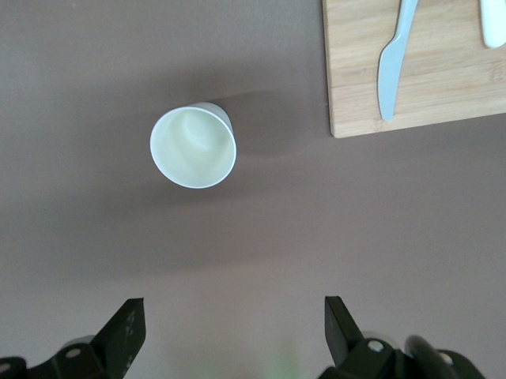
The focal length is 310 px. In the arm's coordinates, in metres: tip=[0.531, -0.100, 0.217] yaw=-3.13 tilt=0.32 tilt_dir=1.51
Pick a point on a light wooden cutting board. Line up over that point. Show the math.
Light wooden cutting board: pixel (427, 88)
Where the gripper would land: (247, 162)
Error right in the image ≈ 0.188 m
Error up in the image ≈ 0.086 m
Image right, in the arm's axes = (cos(yaw), sin(yaw)) = (cos(-3.13), sin(-3.13)) = (-1.000, -0.012)
Image up, in the arm's axes = (-sin(yaw), cos(yaw)) = (0.012, -1.000)
Move = error right * image right + error up * image up = 0.188 * (-1.000, -0.012) + 0.086 * (0.012, -1.000) = (-0.187, -0.088) m
Target = tip + move = (0.531, -0.100) + (-0.187, -0.088) = (0.344, -0.188) m
Distance to move = sqrt((-0.187)^2 + (-0.088)^2) = 0.207 m
Lined up already (within 0.02 m)? 0.207 >= 0.02, so no
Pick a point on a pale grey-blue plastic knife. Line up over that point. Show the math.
Pale grey-blue plastic knife: pixel (393, 59)
Where the gripper would land: (247, 162)
Error right in the image ≈ 0.147 m
Error up in the image ≈ 0.113 m
Image right, in the arm's axes = (cos(yaw), sin(yaw)) = (cos(-3.13), sin(-3.13)) = (-1.000, -0.012)
Image up, in the arm's axes = (-sin(yaw), cos(yaw)) = (0.012, -1.000)
Move = error right * image right + error up * image up = 0.147 * (-1.000, -0.012) + 0.113 * (0.012, -1.000) = (-0.146, -0.115) m
Target = tip + move = (0.531, -0.100) + (-0.146, -0.115) = (0.385, -0.215) m
Distance to move = sqrt((-0.146)^2 + (-0.115)^2) = 0.186 m
Lined up already (within 0.02 m)? 0.186 >= 0.02, so no
